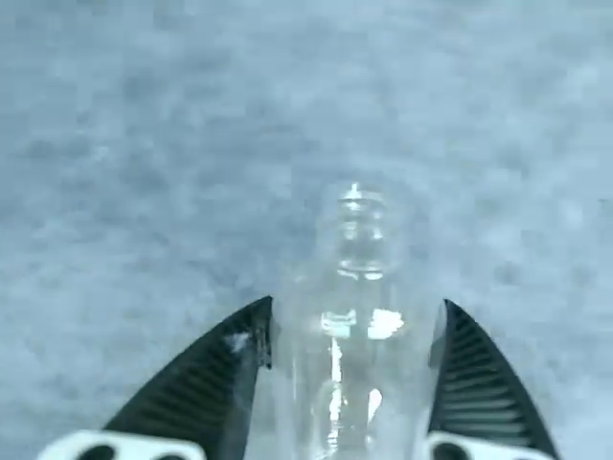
which farther point [96, 336] vs point [528, 172] - point [96, 336]
viewer distance to point [243, 193] - 11.8 centimetres
depth at point [81, 152] - 11.5 centimetres
real distance point [81, 152] to point [96, 336] - 6.0 centimetres
Distance (point [124, 149], point [331, 56]) - 5.9 centimetres
distance camera to point [369, 231] - 12.1 centimetres
depth of point [331, 56] - 10.3 centimetres
